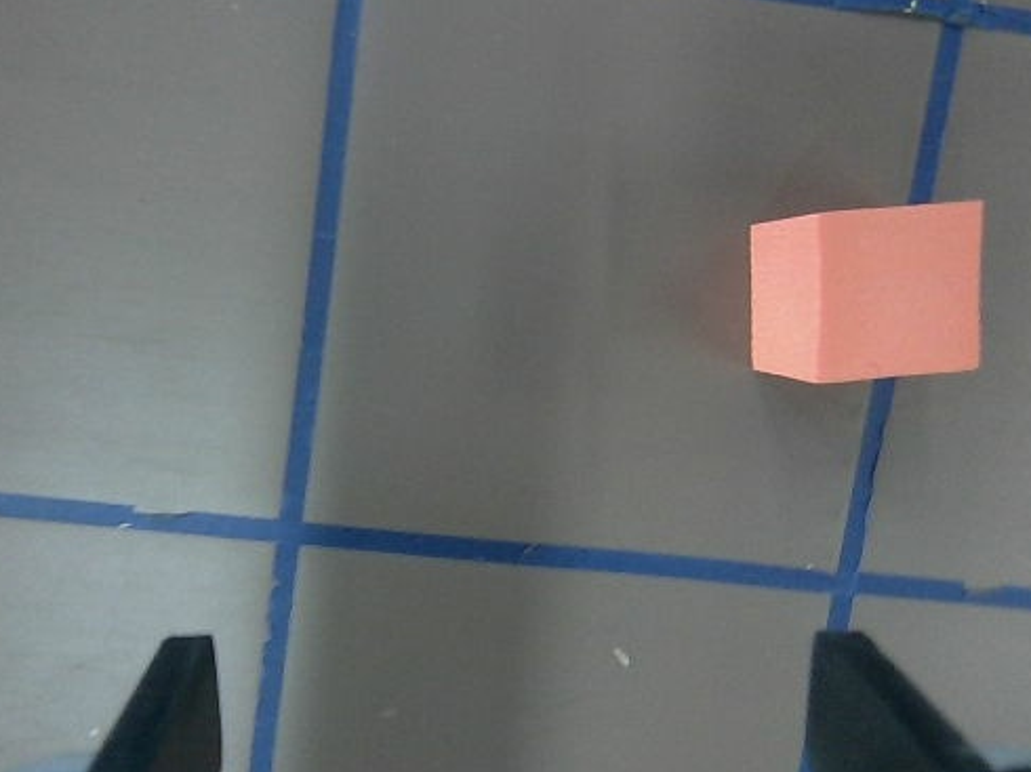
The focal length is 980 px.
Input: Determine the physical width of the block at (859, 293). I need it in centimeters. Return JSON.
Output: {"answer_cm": 8.1}
